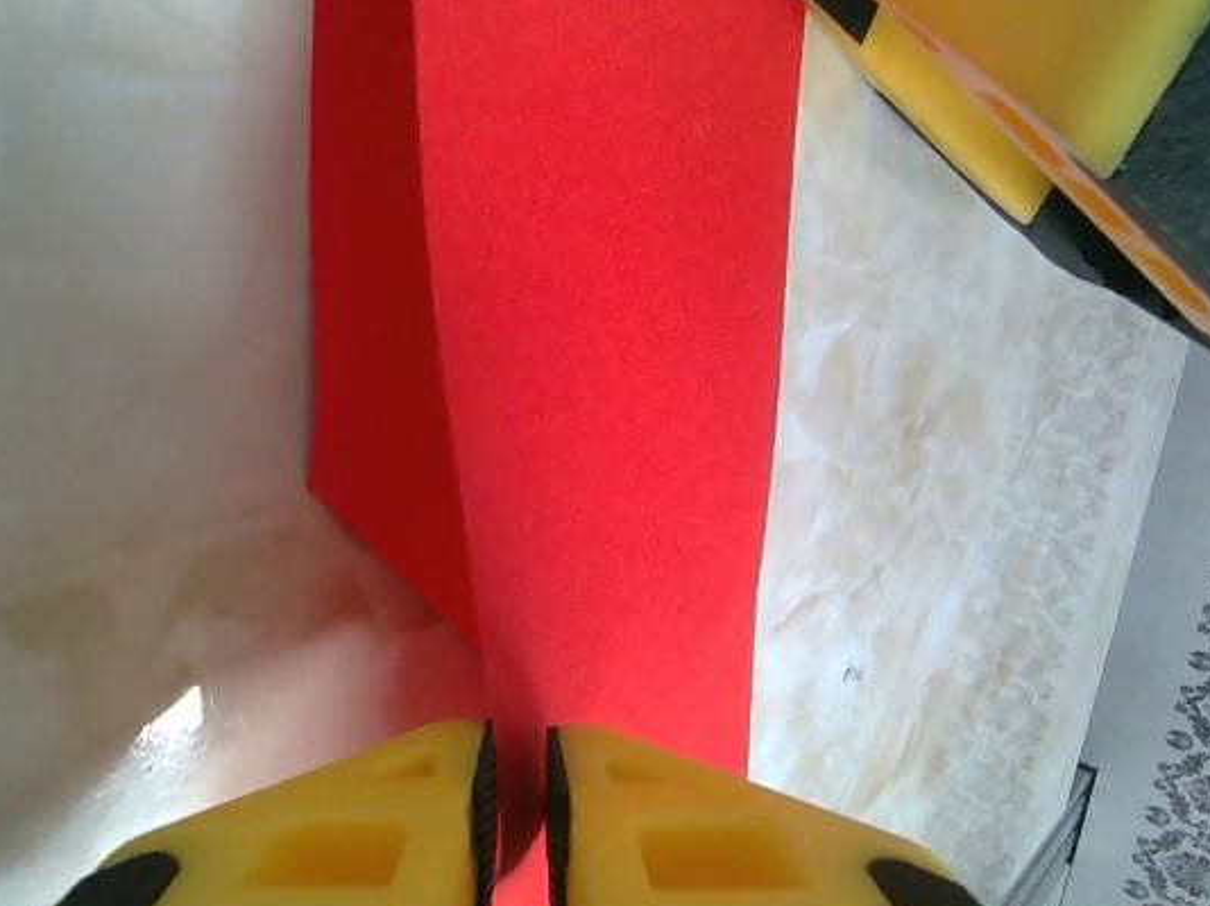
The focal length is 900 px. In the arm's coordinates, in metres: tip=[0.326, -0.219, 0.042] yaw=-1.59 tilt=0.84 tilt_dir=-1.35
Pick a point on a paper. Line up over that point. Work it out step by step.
Paper: at (601, 229)
Spot straight below the gripper: (357, 668)
Error right in the image ≈ 0.043 m
Error up in the image ≈ 0.053 m
Image right, in the arm's axes = (cos(yaw), sin(yaw)) = (cos(-1.59), sin(-1.59)) = (-0.019, -1.000)
Image up, in the arm's axes = (-sin(yaw), cos(yaw)) = (1.000, -0.019)
Move = error right × image right + error up × image up = 0.043 × (-0.019, -1.000) + 0.053 × (1.000, -0.019) = (0.052, -0.044) m
Target = tip + move = (0.326, -0.219) + (0.052, -0.044) = (0.378, -0.263) m
Distance to move = √(0.052² + (-0.044)²) = 0.068 m
Lined up before the move (within 0.02 m)? 0.068 ≥ 0.02, so no
